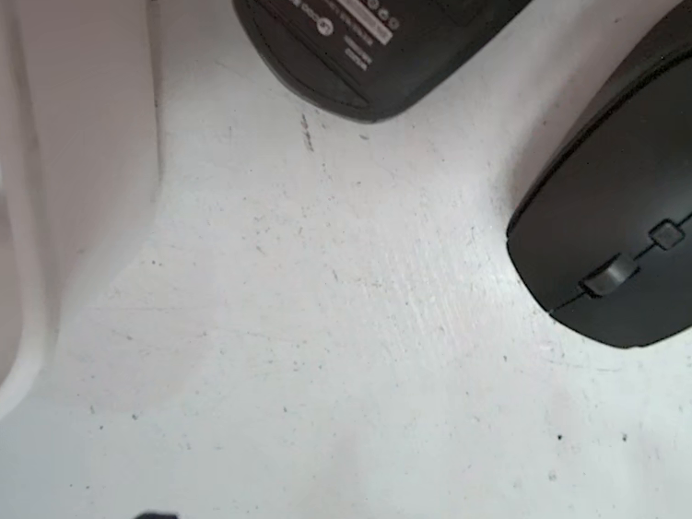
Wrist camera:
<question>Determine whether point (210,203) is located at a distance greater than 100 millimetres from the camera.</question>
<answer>yes</answer>
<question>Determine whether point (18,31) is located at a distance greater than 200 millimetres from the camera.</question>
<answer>no</answer>
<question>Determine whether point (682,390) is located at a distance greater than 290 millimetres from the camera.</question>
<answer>no</answer>
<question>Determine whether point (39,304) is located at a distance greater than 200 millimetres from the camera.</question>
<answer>no</answer>
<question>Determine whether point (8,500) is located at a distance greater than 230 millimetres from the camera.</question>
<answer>yes</answer>
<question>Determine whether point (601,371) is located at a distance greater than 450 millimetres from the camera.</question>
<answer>no</answer>
